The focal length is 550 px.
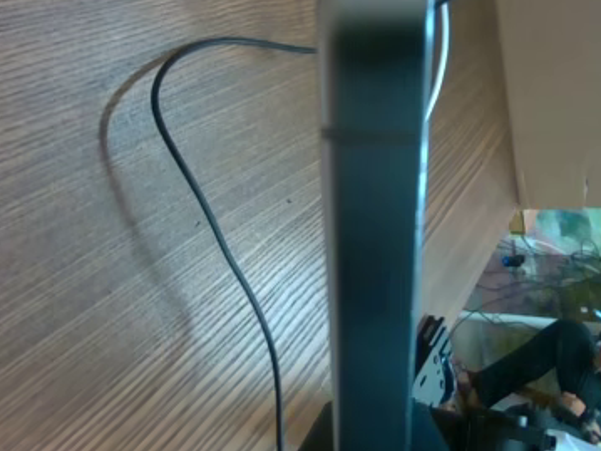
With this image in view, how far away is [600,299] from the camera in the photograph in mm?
2000

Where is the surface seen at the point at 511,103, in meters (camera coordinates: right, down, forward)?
(0.325, -0.189, 0.805)

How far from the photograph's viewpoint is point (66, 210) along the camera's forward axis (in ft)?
0.931

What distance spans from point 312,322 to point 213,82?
20.0 cm

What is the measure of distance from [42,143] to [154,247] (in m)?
0.080

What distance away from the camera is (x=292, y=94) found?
0.413 meters

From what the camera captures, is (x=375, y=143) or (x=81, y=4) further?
(x=81, y=4)

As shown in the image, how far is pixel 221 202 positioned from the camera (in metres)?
0.363

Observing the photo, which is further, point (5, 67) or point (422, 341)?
point (422, 341)

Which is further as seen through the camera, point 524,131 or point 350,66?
point 524,131

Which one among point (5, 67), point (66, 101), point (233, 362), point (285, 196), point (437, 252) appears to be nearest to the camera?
point (5, 67)

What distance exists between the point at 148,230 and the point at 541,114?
67.1 centimetres

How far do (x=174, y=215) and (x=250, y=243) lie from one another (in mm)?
66

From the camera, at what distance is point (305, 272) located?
0.431 m

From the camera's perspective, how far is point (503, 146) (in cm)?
80.1

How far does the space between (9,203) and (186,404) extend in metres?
0.157

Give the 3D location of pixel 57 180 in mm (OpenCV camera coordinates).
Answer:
(-116, -22, 280)

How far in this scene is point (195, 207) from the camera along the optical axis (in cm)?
34.5

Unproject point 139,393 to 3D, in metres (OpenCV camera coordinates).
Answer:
(-0.089, 0.095, 0.318)

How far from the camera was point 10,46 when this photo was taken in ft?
0.863

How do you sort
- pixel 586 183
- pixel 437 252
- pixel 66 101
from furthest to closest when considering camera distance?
pixel 586 183 > pixel 437 252 > pixel 66 101

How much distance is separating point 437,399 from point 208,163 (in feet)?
1.227

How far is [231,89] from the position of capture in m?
0.367
